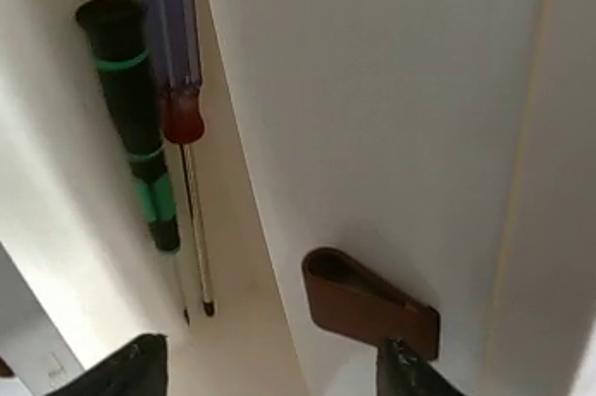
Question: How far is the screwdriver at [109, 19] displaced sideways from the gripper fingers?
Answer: Left 0.048 metres

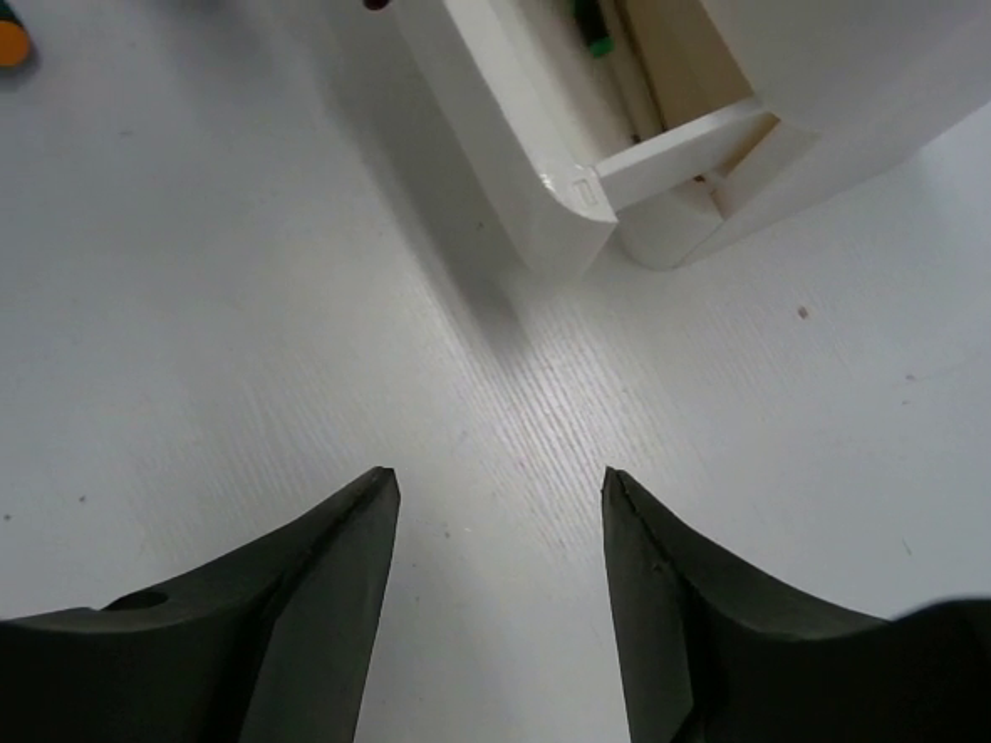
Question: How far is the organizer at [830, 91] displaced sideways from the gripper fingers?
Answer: Right 0.096 metres

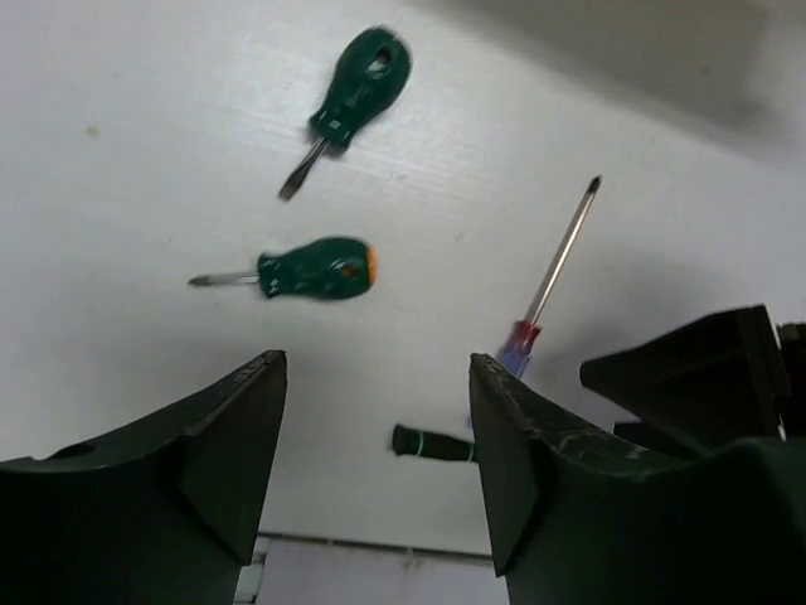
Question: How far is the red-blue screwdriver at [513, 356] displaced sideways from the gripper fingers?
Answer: Right 0.079 metres

